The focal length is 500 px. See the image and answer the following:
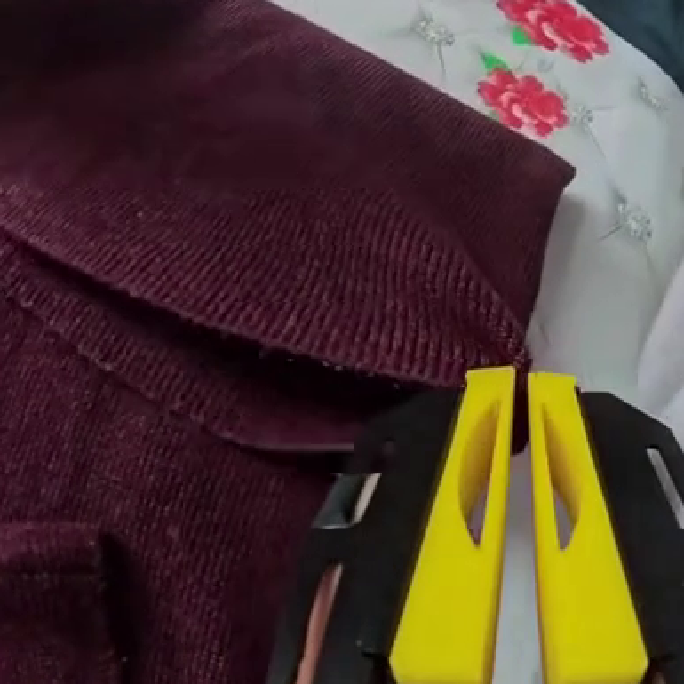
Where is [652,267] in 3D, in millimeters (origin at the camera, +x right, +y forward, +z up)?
(210, 297, 56)

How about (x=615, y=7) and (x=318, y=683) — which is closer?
(x=318, y=683)

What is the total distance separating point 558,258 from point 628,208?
92mm

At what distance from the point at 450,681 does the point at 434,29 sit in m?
0.418

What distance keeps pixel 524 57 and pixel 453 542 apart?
16.24 inches

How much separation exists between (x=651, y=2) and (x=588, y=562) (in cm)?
59.4

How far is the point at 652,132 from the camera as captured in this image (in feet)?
1.176

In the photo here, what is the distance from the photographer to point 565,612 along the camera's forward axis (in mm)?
60

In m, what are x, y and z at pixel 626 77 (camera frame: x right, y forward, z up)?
(0.246, 0.382, 0.260)

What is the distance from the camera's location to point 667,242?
311mm

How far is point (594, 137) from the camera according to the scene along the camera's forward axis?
0.335 metres

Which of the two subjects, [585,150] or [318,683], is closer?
[318,683]

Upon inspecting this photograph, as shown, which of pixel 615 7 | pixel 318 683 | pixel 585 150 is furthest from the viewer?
pixel 615 7

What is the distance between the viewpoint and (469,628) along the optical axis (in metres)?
0.062

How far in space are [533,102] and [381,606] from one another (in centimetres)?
37.6

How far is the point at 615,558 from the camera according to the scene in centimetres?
6.5

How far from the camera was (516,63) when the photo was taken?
1.165 ft

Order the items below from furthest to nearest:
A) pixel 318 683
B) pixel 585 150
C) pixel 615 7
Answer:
pixel 615 7
pixel 585 150
pixel 318 683

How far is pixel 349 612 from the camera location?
0.227ft

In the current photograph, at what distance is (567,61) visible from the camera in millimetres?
373

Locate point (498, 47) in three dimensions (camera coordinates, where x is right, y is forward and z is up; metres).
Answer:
(0.110, 0.360, 0.245)
